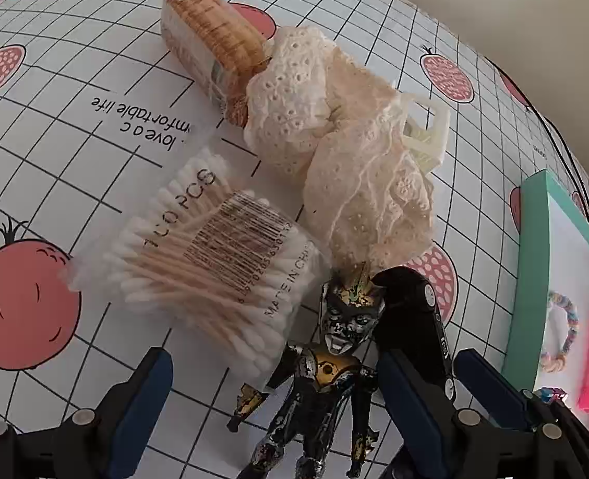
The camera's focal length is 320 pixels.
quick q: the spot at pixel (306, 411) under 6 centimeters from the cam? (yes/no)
no
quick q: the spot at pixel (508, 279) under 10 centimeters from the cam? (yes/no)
no
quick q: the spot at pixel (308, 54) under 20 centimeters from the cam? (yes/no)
yes
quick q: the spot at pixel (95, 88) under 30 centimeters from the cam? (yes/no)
yes
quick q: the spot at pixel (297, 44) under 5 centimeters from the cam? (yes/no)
no
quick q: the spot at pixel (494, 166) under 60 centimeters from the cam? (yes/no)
yes
